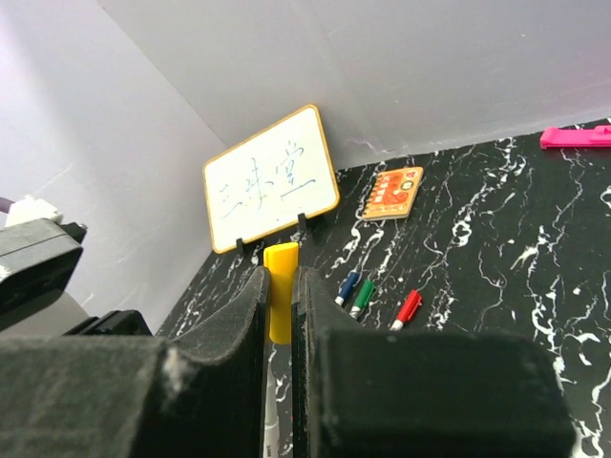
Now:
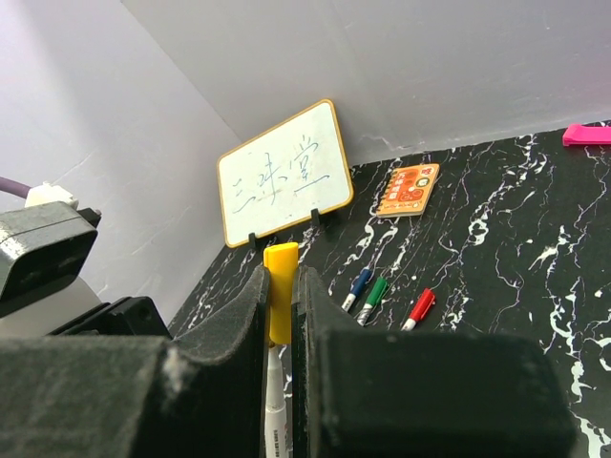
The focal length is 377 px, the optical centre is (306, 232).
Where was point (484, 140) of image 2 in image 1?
[466, 144]
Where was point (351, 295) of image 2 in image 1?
[339, 298]
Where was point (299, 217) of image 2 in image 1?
[286, 221]
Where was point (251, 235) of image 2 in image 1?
[238, 240]
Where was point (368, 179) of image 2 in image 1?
[353, 183]
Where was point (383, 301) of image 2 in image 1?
[371, 304]
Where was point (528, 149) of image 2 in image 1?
[508, 152]
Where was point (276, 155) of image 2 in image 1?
[262, 160]
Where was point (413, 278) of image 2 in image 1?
[400, 279]
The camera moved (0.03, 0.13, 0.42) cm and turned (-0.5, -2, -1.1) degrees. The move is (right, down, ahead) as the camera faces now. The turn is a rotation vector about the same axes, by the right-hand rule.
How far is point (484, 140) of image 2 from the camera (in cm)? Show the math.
Same point in image 1: (466, 144)
Lens distortion: small
Without the rotation = (466, 144) rotated by (0.5, 2, 1.1) degrees = (484, 142)
Shift in y = 142 − 140 = 2 px, too small to triangulate
Depth by eye ≈ 57.4 cm
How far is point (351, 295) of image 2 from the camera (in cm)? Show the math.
Same point in image 1: (339, 298)
Lens distortion: small
Without the rotation = (339, 298) rotated by (0.5, 2, 1.1) degrees = (351, 296)
Shift in y = 296 − 295 = 1 px, too small to triangulate
Depth by eye ≈ 50.3 cm
